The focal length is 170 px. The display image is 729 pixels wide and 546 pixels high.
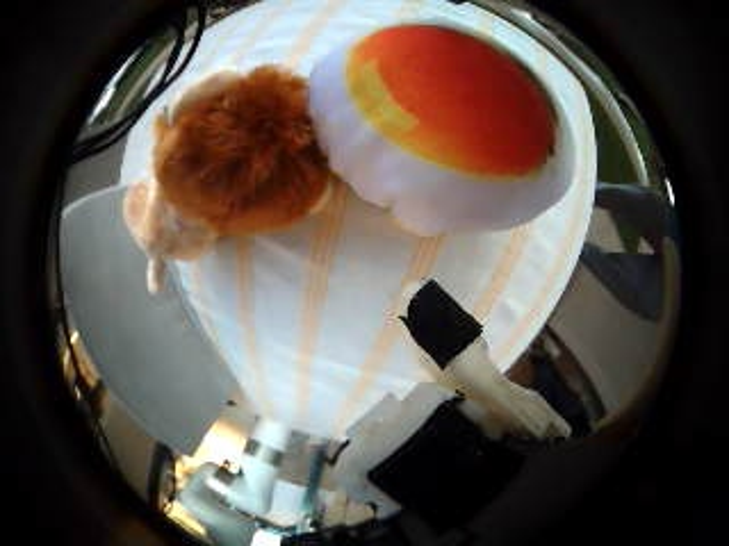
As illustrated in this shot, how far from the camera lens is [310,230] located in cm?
10.8

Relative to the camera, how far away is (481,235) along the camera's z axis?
0.098m

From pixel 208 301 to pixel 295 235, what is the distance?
14.0cm

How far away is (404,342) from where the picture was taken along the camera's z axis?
135 mm

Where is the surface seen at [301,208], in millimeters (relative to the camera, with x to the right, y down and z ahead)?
(-29, -28, 76)

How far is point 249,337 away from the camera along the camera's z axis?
155mm

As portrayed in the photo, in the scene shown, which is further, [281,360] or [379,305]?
[281,360]

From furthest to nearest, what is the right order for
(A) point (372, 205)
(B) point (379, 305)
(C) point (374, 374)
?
(C) point (374, 374)
(B) point (379, 305)
(A) point (372, 205)

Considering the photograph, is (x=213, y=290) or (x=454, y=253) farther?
(x=213, y=290)

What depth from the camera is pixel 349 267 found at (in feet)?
0.376

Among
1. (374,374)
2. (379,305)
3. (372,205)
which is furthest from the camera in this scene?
(374,374)

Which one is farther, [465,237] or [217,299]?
[217,299]

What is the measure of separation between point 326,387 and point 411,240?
18.5cm

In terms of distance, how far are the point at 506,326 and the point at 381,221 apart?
5.72 inches

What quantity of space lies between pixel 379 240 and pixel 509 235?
0.091 m

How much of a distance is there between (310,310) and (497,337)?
0.169 m

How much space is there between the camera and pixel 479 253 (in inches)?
4.05

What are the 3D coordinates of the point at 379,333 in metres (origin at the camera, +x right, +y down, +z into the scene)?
(0.013, 0.052, 0.134)

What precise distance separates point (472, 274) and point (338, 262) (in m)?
0.094

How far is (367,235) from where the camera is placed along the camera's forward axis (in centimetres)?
10.6

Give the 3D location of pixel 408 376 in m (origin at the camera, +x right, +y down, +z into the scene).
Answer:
(0.045, 0.109, 0.152)

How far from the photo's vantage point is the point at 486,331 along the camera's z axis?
0.126 meters

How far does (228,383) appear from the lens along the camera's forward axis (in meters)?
0.187
